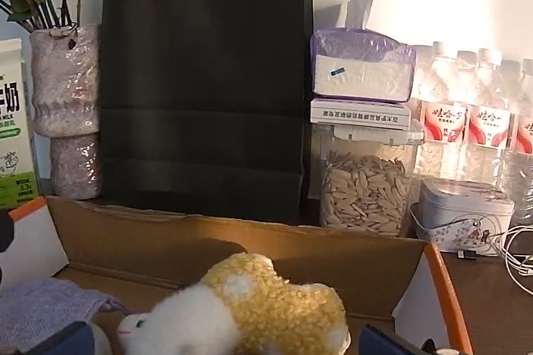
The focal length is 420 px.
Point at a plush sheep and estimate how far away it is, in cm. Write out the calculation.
Position in the image: (243, 310)
Edges: (124, 349), (343, 306)
Size in pixels = sqrt((343 - 124)**2 + (349 - 306)**2) = 223 px
Actual size ~ 13.0 cm
Distance from the camera = focal length * actual size / size in pixels = 420 * 13.0 / 223 = 24.5 cm
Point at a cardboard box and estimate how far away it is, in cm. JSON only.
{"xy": [138, 257], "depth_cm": 34.8}
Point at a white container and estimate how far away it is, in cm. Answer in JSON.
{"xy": [458, 214], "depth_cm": 39.6}
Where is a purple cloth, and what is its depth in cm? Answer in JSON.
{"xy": [29, 313], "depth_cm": 23.5}
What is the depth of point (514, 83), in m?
0.414
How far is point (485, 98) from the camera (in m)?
0.430
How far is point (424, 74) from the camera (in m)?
0.449
